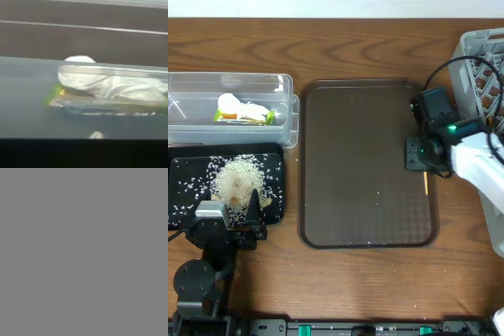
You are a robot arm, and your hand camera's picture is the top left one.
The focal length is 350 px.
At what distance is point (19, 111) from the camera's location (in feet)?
0.978

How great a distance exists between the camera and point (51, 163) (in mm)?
289

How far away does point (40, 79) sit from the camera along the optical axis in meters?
0.274

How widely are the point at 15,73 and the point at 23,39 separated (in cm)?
13.5

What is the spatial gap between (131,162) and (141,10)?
160mm

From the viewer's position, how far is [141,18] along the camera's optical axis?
363 millimetres

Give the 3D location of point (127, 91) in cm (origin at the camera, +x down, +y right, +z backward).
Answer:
(0.6, 3.4, -26.9)

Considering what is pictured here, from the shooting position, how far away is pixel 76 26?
381 millimetres

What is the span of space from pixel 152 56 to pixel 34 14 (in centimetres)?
13.2

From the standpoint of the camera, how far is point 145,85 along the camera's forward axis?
0.867ft

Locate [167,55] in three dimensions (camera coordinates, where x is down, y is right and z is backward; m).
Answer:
(-0.031, 0.092, -0.378)

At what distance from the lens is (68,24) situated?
38.1cm

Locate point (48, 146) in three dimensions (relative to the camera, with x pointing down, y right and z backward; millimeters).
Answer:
(48, -26, -283)

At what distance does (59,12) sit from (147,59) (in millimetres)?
107

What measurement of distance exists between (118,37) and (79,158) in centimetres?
14.8

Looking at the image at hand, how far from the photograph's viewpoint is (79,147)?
0.922 ft

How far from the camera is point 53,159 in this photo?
0.288 m
